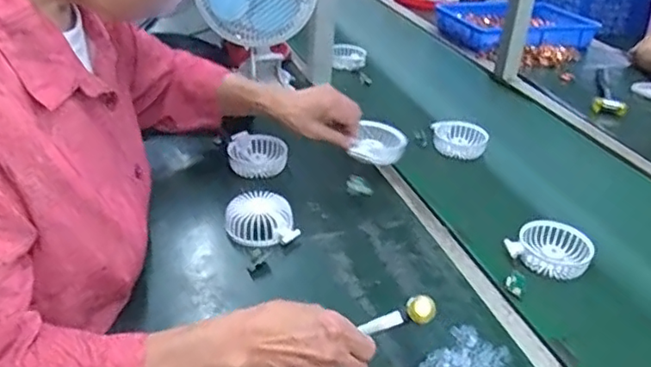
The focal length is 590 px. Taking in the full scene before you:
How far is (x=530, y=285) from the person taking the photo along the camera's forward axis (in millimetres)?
714

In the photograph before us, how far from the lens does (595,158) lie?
1037mm

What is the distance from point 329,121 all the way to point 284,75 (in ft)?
1.272

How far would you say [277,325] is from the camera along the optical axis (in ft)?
1.686

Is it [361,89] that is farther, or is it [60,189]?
[361,89]

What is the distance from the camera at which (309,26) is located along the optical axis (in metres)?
1.101

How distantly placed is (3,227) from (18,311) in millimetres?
67

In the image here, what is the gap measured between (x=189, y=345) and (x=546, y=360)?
369 millimetres

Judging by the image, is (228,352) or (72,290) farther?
(72,290)

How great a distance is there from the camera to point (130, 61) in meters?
0.808

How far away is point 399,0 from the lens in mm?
1748

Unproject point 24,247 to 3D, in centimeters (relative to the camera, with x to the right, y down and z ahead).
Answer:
(-24.2, 5.2, 47.8)

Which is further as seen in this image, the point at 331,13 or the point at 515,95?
the point at 515,95

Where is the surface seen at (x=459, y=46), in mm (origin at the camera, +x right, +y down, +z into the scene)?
(333, -339, 1475)

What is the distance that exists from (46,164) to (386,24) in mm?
1247

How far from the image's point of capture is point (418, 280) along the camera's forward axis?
71.0cm

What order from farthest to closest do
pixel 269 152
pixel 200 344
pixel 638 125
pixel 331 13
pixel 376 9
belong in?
pixel 376 9 > pixel 638 125 > pixel 331 13 > pixel 269 152 > pixel 200 344

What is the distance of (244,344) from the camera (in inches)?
19.88

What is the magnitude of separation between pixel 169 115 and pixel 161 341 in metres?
0.477

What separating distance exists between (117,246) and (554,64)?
1092mm

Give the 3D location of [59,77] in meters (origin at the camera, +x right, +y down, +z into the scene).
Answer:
(-0.235, -0.094, 0.525)

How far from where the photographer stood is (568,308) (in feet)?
2.262

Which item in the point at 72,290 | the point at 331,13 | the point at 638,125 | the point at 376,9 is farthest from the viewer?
the point at 376,9
